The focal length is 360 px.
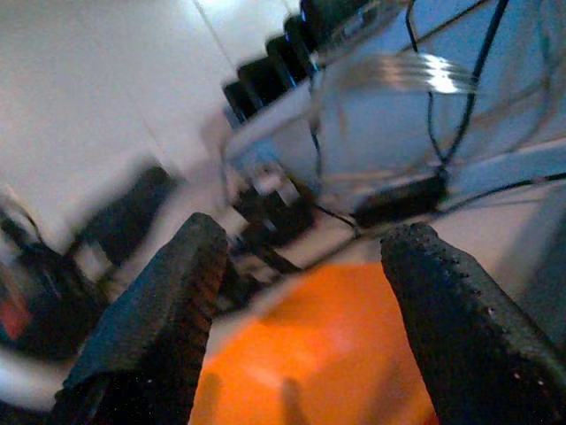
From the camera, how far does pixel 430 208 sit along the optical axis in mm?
450

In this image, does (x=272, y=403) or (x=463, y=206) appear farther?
(x=463, y=206)

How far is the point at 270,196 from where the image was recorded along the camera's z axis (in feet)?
2.115

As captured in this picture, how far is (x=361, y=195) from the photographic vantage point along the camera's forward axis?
583 millimetres

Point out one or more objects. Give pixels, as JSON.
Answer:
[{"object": "orange bowl", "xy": [335, 346]}]

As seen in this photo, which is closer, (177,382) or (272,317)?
(177,382)

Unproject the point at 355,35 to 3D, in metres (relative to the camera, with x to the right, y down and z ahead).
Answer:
(0.083, -0.199, 0.407)

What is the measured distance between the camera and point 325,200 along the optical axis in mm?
660

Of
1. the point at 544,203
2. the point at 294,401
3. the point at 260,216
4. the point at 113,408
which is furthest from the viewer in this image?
the point at 260,216

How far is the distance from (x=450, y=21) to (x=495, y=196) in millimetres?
197

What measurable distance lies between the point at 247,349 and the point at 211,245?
0.241 meters

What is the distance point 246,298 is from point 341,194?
9.91 inches

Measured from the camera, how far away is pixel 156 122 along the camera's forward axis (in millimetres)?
785

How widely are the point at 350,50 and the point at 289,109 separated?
0.536 ft

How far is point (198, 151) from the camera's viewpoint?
0.818 m

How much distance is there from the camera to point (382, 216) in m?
0.499

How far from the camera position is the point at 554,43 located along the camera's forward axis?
12.10 inches

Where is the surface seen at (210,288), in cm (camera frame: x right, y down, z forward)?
(-1.7, 1.9, 8.1)
